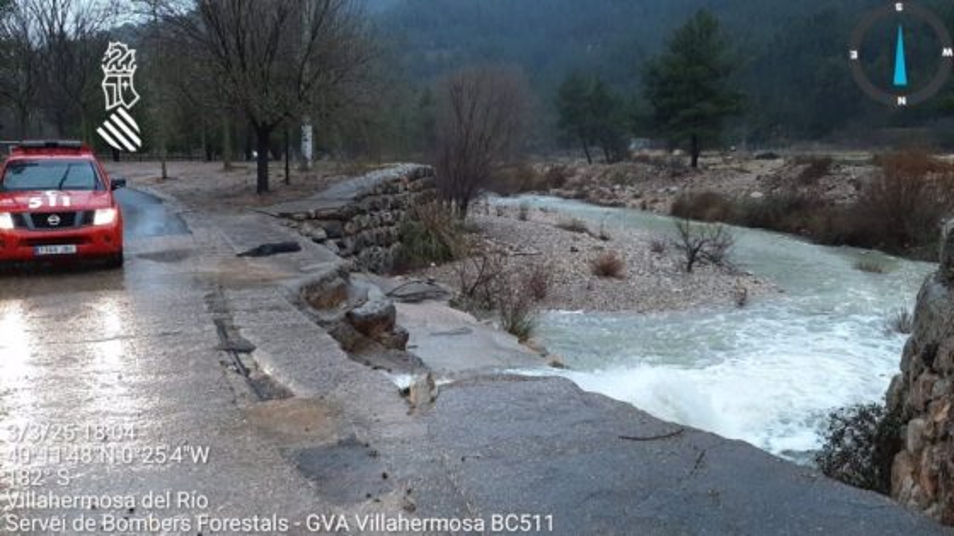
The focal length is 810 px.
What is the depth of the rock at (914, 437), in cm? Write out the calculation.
Edge pixels: (915, 418), (913, 453)
Actual span ≈ 22.7 cm
Span in pixels = √((915 − 913)² + (453 − 418)²) = 35 px
Depth = focal length × actual span / span in pixels = 810 × 22.7 / 35 = 525.3 cm
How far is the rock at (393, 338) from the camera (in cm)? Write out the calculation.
Edge pixels: (378, 338), (409, 338)
Actual span ≈ 34.6 cm
Span in pixels = 409 − 378 = 31 px
Depth = focal length × actual span / span in pixels = 810 × 34.6 / 31 = 904.1 cm
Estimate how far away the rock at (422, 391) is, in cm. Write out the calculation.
Edge pixels: (422, 373), (422, 408)
Actual span ≈ 25.2 cm
Span in pixels = 408 − 373 = 35 px
Depth = focal length × actual span / span in pixels = 810 × 25.2 / 35 = 583.2 cm
